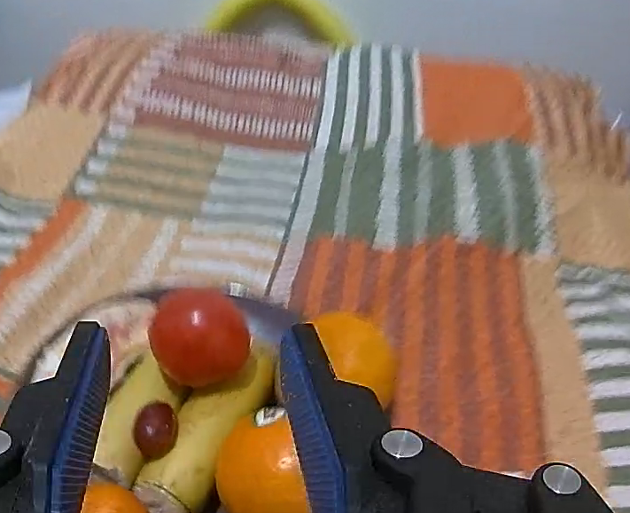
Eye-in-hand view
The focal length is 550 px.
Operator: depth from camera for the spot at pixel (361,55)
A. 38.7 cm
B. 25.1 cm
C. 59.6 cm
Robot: C.
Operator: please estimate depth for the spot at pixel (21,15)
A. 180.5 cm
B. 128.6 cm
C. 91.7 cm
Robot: B.
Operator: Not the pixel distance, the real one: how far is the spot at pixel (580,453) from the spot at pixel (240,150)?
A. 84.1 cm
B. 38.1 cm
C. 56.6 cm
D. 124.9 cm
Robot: B.
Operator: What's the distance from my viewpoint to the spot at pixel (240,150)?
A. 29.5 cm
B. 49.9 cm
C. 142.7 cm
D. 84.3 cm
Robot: B.
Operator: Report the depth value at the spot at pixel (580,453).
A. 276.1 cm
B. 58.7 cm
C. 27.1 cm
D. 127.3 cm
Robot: C.
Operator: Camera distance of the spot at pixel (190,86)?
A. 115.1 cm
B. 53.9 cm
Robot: B.
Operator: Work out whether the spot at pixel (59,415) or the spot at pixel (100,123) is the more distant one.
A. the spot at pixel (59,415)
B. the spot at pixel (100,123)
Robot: B.
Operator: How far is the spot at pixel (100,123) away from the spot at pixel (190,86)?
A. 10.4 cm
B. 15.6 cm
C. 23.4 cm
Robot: A.
